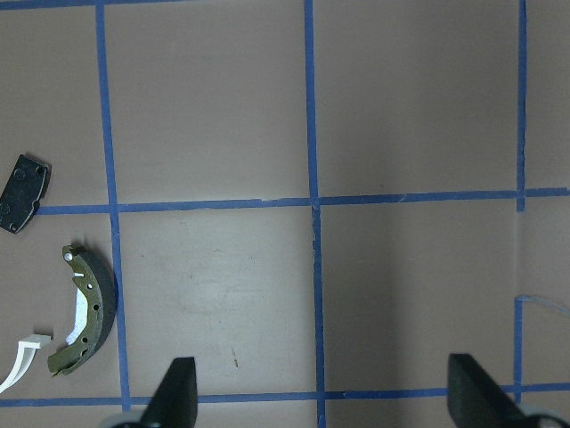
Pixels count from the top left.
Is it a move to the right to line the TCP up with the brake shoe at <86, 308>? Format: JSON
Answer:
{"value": false}
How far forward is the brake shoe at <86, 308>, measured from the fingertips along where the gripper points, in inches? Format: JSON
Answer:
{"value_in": 12.6}
